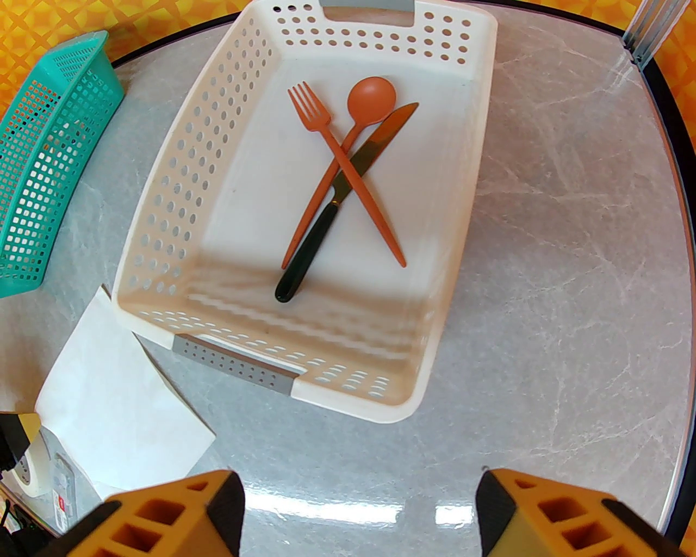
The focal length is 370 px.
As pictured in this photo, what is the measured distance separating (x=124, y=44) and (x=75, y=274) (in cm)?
35.0

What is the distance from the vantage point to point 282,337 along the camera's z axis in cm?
27.0

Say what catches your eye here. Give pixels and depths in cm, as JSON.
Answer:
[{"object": "dark-handled knife", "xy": [326, 218], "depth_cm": 26.8}, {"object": "reddish-brown spoon", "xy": [372, 98], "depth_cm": 26.1}, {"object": "white slotted tray", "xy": [162, 179], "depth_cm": 22.5}, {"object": "orange fork", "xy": [348, 168], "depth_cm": 26.6}]

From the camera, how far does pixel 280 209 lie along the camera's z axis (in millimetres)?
280

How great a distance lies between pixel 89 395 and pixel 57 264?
166mm

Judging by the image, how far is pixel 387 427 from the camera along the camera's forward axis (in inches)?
9.94

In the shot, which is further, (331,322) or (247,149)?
(247,149)

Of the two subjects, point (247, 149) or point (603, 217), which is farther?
point (247, 149)

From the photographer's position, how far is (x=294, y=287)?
0.874 ft

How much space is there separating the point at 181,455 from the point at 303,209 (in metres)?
0.236

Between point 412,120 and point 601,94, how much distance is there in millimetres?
211

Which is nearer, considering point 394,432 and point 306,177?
point 394,432

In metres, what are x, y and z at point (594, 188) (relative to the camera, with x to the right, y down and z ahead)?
(0.205, -0.094, 0.247)

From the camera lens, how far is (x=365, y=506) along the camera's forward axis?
248 millimetres

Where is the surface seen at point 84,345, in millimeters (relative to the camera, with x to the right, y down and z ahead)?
(-285, 49, 303)

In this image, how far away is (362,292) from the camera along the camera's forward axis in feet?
0.868

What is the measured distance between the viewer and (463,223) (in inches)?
7.02

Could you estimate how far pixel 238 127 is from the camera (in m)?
0.283
